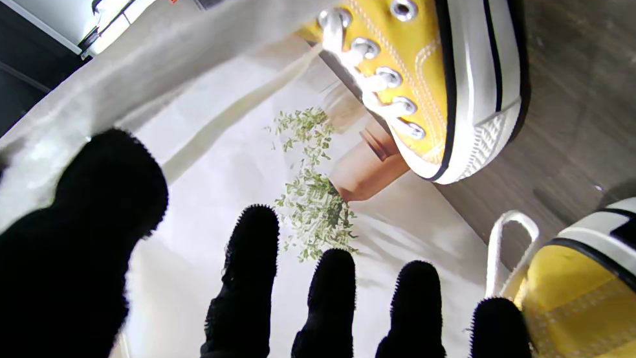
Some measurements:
distance from the point at (158, 292) to the point at (438, 107) (cm) ... 56.2
the point at (277, 111) distance to camera (cm) ... 59.5
camera-to-point at (438, 107) distance (cm) ... 14.3
the point at (305, 278) or the point at (567, 3) in front ... point at (567, 3)
